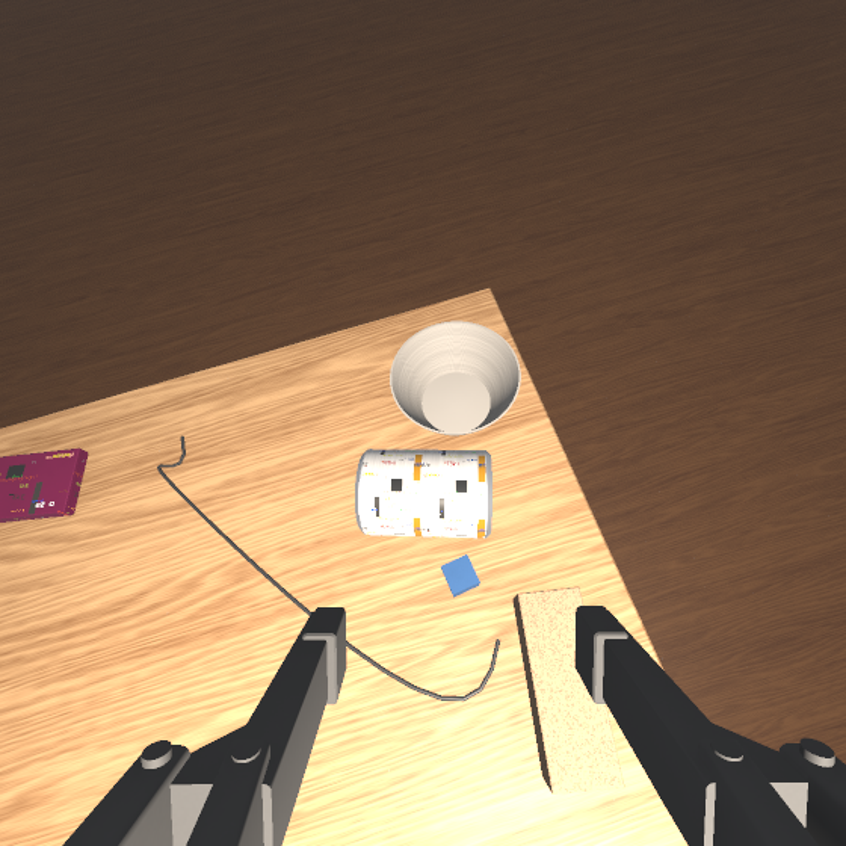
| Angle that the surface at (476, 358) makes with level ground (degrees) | 66° |
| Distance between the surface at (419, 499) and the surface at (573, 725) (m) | 0.19 m |
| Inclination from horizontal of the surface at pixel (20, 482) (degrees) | 0° |
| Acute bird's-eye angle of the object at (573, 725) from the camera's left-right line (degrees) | 84° |
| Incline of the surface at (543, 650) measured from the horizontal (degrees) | 0° |
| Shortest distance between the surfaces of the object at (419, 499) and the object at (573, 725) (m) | 0.05 m |
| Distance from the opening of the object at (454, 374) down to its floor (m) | 0.05 m |
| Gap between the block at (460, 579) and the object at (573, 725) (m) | 0.03 m |
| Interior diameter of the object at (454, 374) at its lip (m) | 0.12 m |
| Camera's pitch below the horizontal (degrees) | 65° |
